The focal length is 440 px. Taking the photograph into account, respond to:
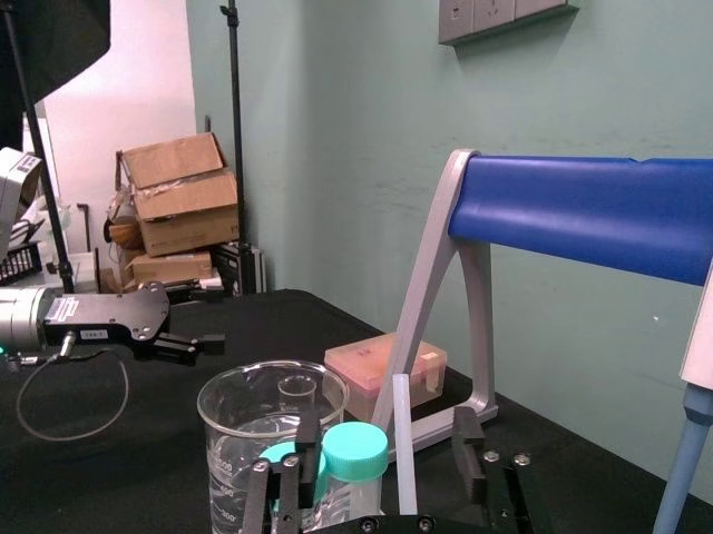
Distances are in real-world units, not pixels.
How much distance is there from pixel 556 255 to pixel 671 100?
43.6cm

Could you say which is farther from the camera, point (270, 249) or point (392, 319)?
point (270, 249)

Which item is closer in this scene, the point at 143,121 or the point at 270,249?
the point at 270,249

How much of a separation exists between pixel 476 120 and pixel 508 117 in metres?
0.07

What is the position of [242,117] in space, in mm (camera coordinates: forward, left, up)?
(1841, 499, 662)

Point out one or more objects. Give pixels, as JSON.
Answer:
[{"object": "stirring rod", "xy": [401, 445]}]

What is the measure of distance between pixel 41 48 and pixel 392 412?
1.22 metres

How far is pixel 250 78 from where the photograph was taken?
171.3 cm

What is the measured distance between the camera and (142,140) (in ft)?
7.89

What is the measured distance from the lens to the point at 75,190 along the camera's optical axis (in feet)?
7.52

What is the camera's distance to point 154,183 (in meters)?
1.72

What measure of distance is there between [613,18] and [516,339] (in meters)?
0.53

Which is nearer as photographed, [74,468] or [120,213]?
[74,468]

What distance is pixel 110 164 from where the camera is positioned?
2.35m

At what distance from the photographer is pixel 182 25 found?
236.5 centimetres

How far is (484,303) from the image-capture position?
41.5 centimetres

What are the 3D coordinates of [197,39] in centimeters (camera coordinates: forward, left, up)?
(227.0, 85.2, 122.8)

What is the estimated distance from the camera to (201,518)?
1.066ft
